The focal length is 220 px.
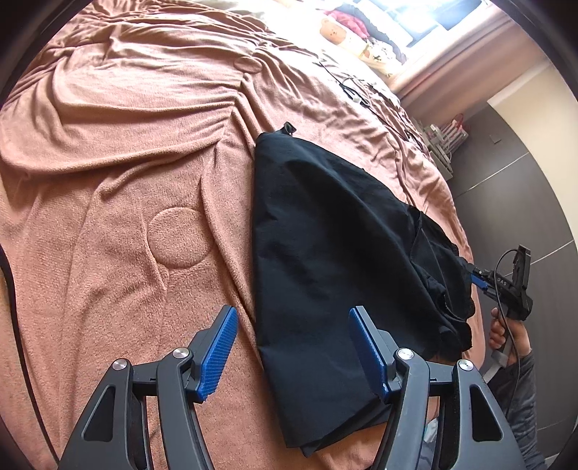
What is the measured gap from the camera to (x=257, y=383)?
144 millimetres

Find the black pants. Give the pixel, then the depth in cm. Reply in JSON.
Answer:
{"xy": [325, 253], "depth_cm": 19.5}

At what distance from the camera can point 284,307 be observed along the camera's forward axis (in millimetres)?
161

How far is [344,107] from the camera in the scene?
0.384 metres

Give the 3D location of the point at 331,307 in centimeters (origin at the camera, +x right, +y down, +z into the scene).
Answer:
(3.5, 4.7, 17.9)

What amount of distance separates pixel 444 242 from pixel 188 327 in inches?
18.23

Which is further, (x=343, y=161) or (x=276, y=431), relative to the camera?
(x=343, y=161)

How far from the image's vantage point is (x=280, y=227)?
0.595ft

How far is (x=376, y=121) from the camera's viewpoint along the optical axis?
1.488ft

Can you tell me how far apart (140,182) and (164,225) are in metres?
0.047

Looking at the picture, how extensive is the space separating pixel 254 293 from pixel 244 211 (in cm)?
7.7

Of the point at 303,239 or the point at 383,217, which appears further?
the point at 383,217

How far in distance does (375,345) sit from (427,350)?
0.222 metres

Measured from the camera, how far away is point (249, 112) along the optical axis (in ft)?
0.818

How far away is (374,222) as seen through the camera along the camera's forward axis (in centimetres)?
21.1

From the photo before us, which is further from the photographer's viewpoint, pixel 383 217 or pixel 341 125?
pixel 341 125

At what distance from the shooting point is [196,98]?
0.219 metres

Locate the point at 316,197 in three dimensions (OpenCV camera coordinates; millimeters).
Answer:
(25, -50, 203)
